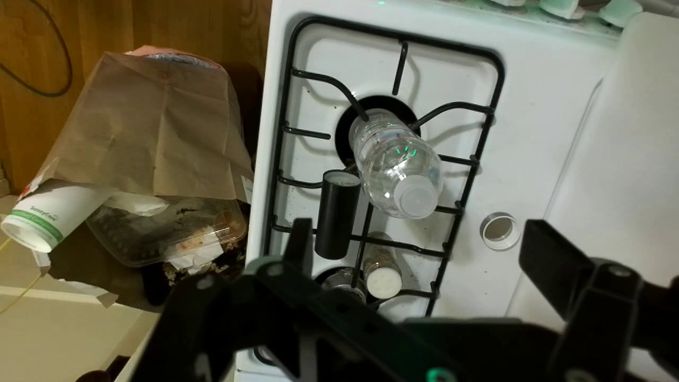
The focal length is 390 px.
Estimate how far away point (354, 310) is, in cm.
9.0
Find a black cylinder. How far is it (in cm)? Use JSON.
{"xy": [340, 191], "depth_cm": 39.3}
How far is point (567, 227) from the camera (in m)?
0.471
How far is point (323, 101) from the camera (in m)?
0.431
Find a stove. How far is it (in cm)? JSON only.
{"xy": [484, 70], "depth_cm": 41.6}
